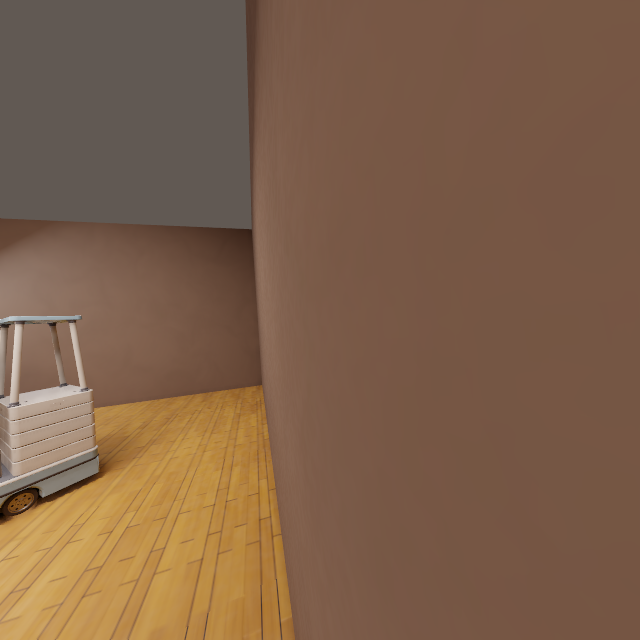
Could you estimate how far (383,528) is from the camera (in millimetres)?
124

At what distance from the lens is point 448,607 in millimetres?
82

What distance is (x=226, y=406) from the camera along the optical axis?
2903mm

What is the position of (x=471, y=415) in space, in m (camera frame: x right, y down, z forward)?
(0.045, 0.028, 0.068)

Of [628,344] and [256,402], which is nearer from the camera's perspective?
[628,344]

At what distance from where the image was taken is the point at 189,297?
11.652ft

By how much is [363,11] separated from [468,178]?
4.73 inches

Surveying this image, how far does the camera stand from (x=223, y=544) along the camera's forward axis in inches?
41.65

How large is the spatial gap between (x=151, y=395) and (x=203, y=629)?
3.354m

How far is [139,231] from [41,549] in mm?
3578

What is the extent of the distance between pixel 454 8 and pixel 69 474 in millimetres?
2442

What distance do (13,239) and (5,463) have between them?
10.618ft

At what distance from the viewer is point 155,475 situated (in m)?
1.602

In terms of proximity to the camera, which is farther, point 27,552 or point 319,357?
point 27,552

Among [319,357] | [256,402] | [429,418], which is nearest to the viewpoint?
[429,418]

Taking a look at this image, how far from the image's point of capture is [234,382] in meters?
3.701

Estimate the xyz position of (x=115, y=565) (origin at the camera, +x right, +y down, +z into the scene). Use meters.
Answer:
(-0.885, 1.063, 0.995)

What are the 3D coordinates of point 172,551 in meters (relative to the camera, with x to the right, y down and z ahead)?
(-0.668, 1.048, 1.041)

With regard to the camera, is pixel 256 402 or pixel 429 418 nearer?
pixel 429 418

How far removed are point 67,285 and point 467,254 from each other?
4680 millimetres

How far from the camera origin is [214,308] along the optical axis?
364.5 centimetres

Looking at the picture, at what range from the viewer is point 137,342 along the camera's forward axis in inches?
131.94

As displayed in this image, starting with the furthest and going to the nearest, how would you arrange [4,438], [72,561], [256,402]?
[256,402]
[4,438]
[72,561]
